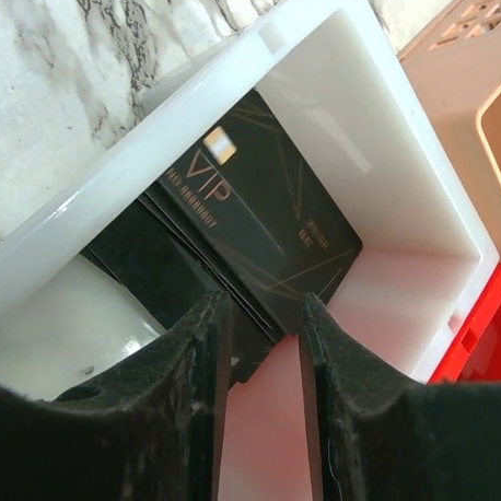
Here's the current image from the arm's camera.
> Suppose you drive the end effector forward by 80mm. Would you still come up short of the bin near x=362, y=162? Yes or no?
No.
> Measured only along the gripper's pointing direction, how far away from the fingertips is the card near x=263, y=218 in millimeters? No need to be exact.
About 41mm.
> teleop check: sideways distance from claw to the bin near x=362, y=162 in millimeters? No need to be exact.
35mm right.
